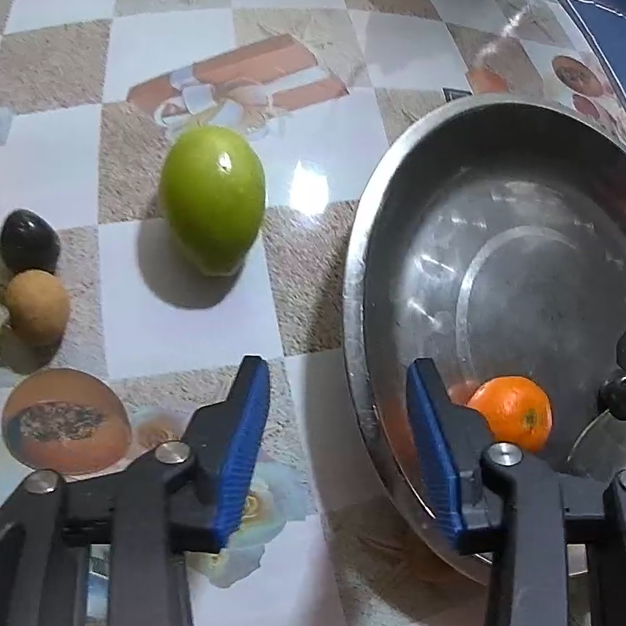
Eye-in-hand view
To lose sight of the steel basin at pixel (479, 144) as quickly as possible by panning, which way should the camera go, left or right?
left
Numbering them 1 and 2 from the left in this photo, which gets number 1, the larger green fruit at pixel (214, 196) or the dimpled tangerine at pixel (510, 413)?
the larger green fruit
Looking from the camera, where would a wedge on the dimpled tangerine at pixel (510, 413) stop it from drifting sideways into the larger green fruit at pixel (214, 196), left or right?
left
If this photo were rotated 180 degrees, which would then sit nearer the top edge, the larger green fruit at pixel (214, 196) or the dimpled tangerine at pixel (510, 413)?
the dimpled tangerine
